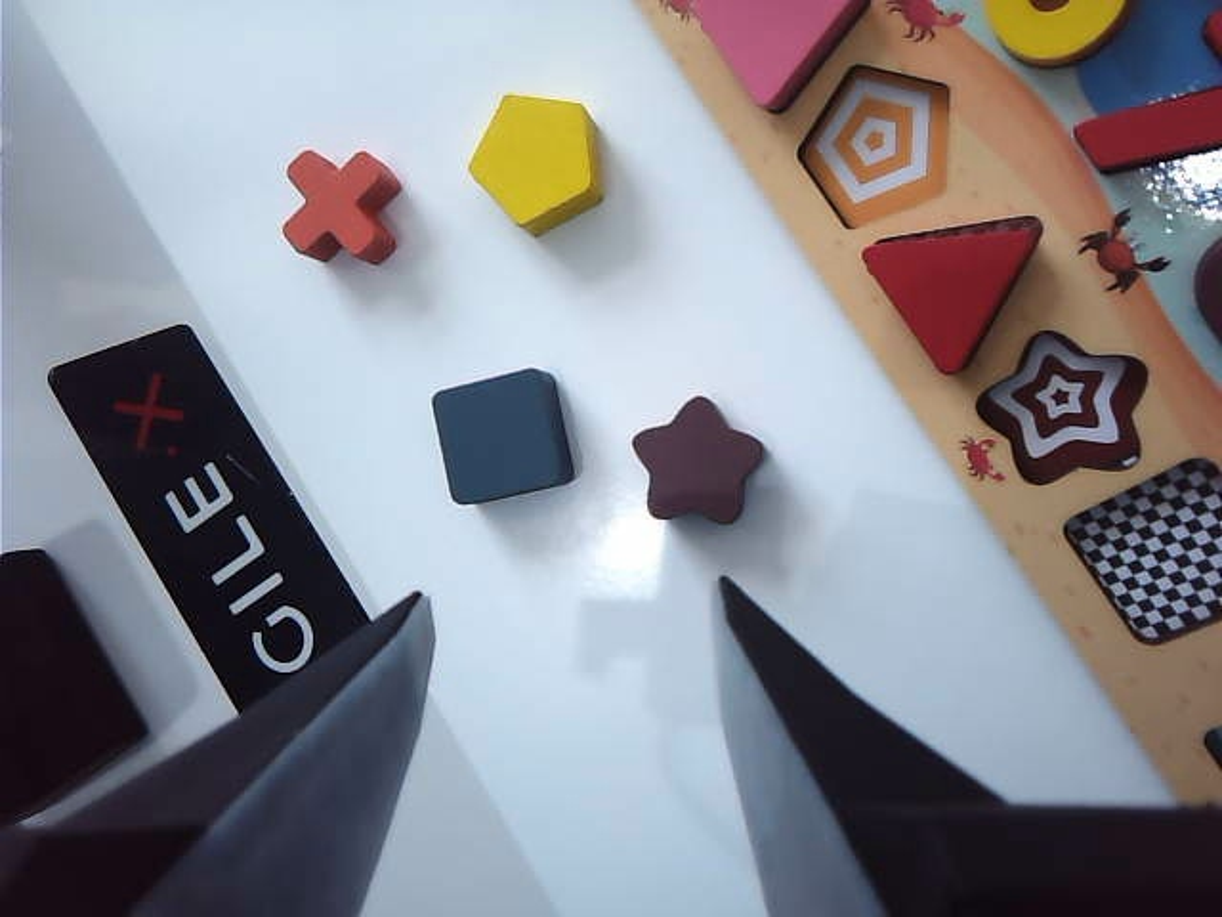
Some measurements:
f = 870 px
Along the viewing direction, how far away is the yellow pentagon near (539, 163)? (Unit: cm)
24.1 cm
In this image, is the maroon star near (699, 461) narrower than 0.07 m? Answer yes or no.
Yes
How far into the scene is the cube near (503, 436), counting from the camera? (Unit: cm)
24.2 cm
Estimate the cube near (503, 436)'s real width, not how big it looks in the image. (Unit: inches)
1.4 in
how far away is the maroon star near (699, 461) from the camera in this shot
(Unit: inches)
9.0 in
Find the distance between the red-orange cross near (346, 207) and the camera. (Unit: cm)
25.3 cm
